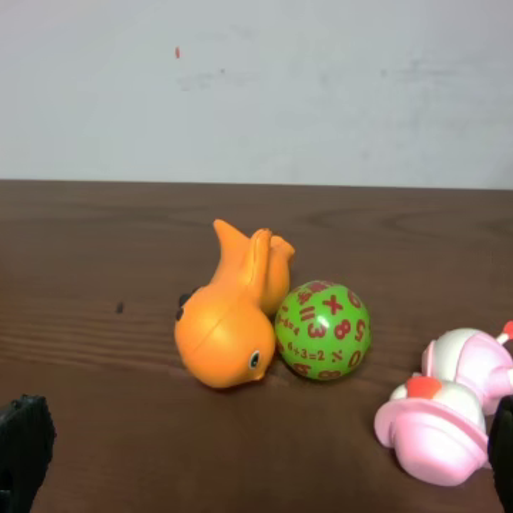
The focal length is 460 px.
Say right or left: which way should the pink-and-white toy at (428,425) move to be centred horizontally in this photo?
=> Left
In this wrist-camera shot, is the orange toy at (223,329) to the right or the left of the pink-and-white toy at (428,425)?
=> Left
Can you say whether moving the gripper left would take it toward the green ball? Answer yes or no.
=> No
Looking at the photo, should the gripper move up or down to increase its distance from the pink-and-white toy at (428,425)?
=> Up
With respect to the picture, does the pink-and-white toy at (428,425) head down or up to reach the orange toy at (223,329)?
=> Up
